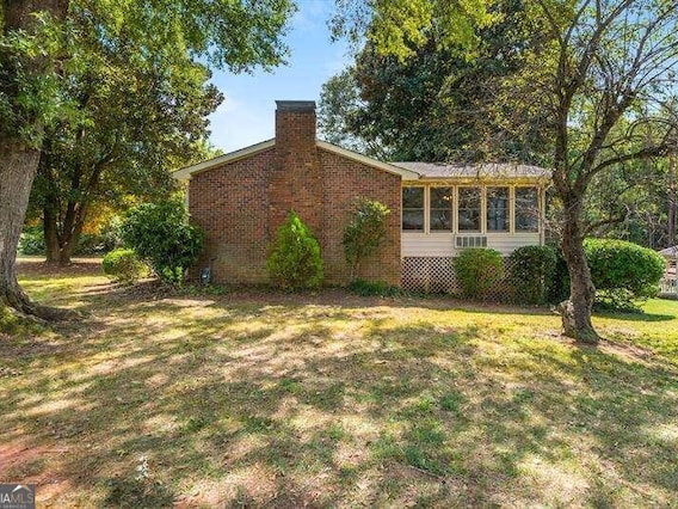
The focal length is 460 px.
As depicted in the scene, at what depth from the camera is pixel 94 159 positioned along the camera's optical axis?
18.7 metres

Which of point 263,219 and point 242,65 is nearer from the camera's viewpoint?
point 242,65

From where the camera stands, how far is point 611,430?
4063 mm

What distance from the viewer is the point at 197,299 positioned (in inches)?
435

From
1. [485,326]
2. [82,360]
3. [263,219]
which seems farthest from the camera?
[263,219]

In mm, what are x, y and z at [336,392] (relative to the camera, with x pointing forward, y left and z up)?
(4801, 32, -1443)

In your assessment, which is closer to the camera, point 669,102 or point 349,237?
point 669,102

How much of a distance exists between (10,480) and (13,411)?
1.42 m

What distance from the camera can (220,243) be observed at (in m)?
12.8

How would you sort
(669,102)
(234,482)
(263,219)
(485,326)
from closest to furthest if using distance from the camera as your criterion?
(234,482), (669,102), (485,326), (263,219)

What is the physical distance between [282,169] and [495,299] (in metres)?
7.04

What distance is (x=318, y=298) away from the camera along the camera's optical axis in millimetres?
11528

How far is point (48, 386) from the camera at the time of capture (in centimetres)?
479

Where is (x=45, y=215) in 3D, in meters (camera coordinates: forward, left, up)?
(19.69, 12.52, 1.66)

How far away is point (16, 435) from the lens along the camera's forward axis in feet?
12.0

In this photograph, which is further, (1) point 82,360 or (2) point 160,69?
(2) point 160,69

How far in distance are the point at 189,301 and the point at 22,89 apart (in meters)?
5.63

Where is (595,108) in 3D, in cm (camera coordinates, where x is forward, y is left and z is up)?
(746, -418, 239)

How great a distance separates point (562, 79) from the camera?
7184 millimetres

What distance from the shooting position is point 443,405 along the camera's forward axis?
4.51 meters

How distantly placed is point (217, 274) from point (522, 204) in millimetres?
8899

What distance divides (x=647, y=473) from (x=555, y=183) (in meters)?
5.37

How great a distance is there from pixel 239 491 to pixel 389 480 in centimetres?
98
